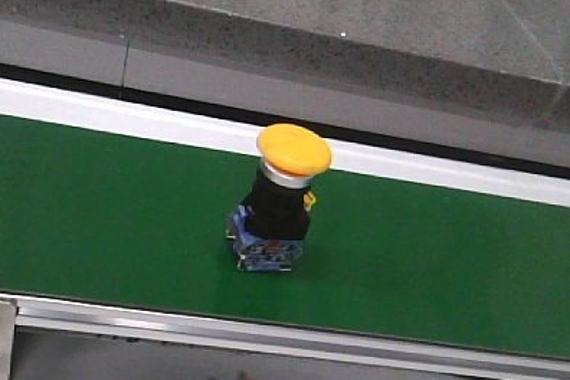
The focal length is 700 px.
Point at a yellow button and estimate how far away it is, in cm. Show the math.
Location: (294, 150)
Edge pixels: (258, 138), (330, 162)
Size in the image = sqrt((330 - 258)^2 + (162 - 138)^2) = 76 px
Physical size ≈ 3.7 cm
Distance from the camera = focal length * physical size / size in the image = 700 * 3.7 / 76 = 34.1 cm
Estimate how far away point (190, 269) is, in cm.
37.1
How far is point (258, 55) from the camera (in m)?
0.587
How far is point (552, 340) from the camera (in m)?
0.394
